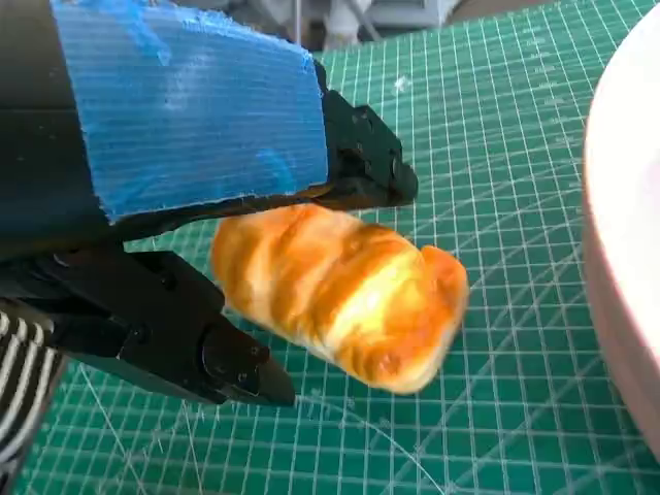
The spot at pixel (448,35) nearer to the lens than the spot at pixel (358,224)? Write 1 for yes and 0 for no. 0
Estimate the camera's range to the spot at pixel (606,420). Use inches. 5.4 in from the camera.
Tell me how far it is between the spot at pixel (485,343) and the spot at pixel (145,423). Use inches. Looks like 6.0 in.
